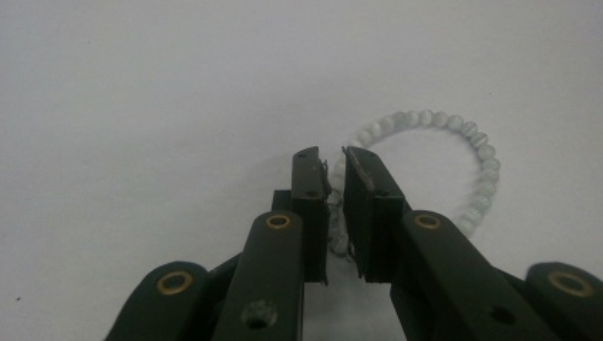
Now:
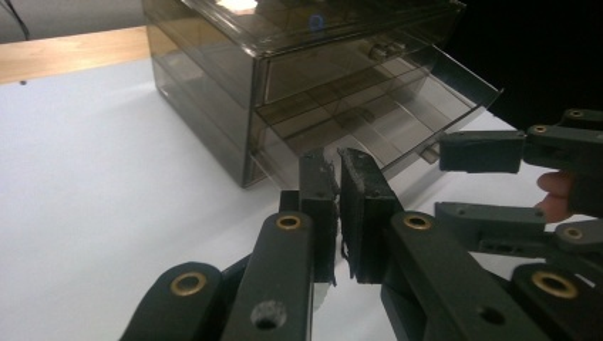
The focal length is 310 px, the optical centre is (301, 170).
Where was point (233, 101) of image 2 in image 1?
out of view
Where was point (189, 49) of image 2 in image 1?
out of view
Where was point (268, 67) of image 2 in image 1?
out of view
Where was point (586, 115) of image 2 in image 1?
moved
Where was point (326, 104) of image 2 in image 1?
out of view
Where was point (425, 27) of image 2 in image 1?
out of view
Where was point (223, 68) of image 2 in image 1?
out of view
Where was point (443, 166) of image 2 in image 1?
moved
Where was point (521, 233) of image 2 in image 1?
moved
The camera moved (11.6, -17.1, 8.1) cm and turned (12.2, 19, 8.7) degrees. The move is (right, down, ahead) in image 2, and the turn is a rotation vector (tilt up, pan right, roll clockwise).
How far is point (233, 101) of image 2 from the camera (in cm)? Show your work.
Match in image 1: out of view, so can't triangulate
Depth ≈ 17.8 cm
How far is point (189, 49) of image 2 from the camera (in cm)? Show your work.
Match in image 1: out of view, so can't triangulate
Depth ≈ 19.3 cm
